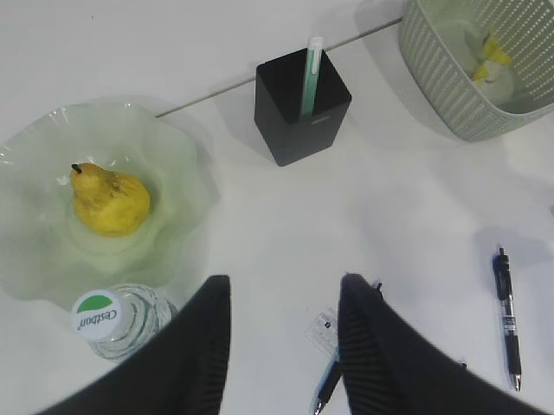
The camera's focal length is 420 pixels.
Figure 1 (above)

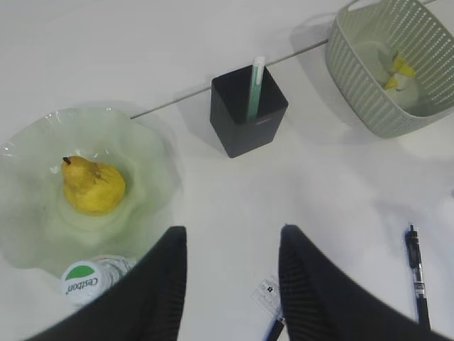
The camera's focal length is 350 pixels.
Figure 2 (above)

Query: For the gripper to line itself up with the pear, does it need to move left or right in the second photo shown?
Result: left
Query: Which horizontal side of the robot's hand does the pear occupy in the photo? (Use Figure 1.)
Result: left
